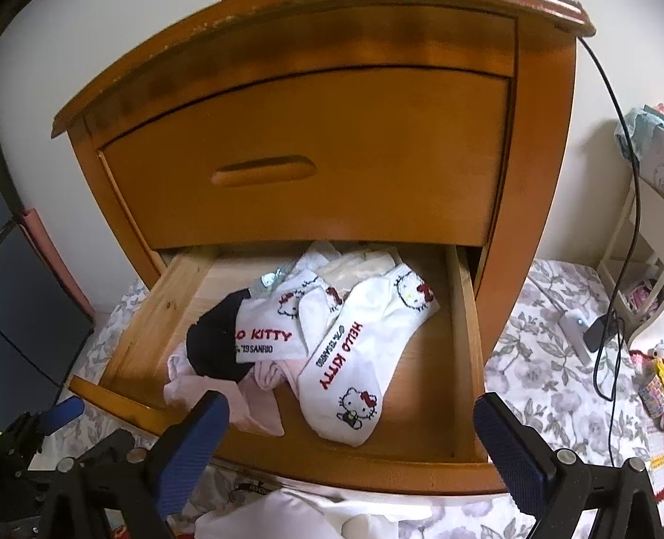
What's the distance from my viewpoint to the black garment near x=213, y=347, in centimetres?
~26.8 cm
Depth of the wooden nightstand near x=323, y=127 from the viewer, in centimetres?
~19.9 cm
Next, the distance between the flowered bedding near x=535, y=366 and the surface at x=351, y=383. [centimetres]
~36.2 cm
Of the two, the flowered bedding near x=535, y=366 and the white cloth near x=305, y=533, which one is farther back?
the flowered bedding
